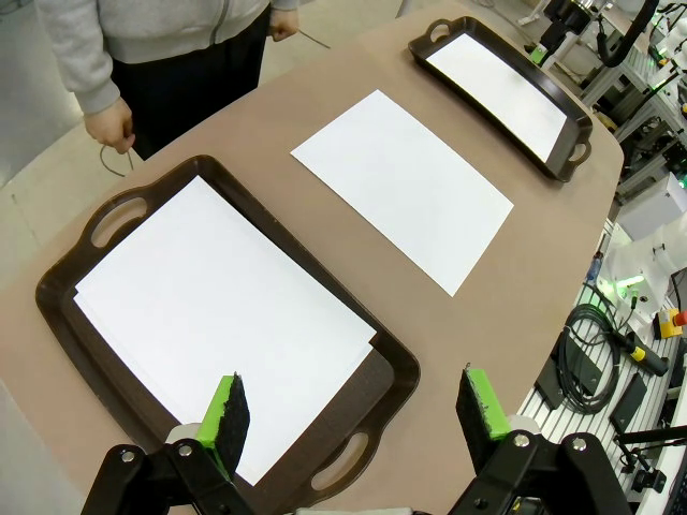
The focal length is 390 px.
(1) Relative to the camera, is point [256, 258] nearer than point [180, 395]?
Solution: no
(2) i need the depth for point [514, 393]
Report lengths in cm.
Solution: 47
(3) Is point [199, 27] farther from the camera than point [265, 397]?
Solution: yes
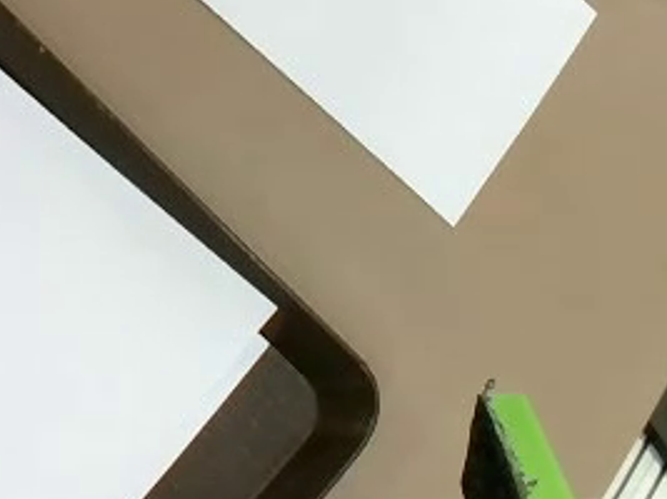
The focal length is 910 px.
(4) Relative to the camera, is point [578, 472] nearer than point [231, 235]?
Solution: no
(5) i need the depth for point [415, 280]
Report lengths in cm.
Solution: 50
